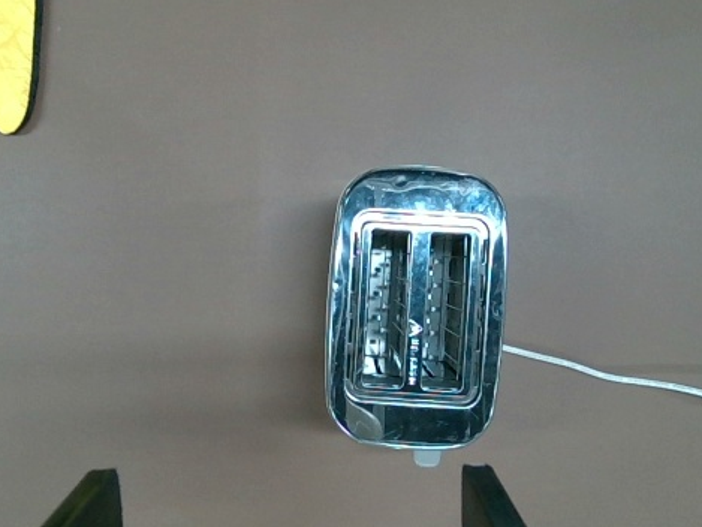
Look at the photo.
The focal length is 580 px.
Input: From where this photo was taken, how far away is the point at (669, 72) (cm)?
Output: Estimated at 68.9 centimeters.
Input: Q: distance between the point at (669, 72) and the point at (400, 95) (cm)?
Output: Somewhere around 31.7 centimeters.
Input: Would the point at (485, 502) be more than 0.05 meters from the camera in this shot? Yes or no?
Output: Yes
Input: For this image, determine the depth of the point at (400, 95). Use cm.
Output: Depth: 68.6 centimeters.
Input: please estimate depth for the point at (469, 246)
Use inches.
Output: Roughly 19.9 inches.
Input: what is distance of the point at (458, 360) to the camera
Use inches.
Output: The point at (458, 360) sits about 20.6 inches away.
